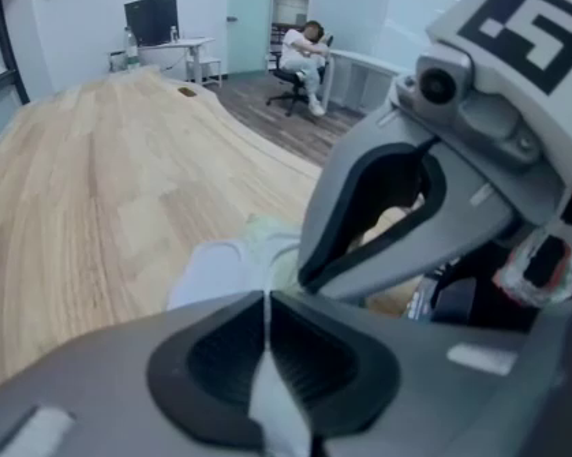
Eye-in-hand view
Between the point at (187, 150) and the point at (153, 100), which is further from where the shot was taken?
=> The point at (153, 100).
How far apart, point to point, are the point at (92, 85) and the point at (187, 150), in cm?
=> 88.5 cm.
please estimate depth for the point at (408, 98)
Give it in cm.
=> 8.7 cm.
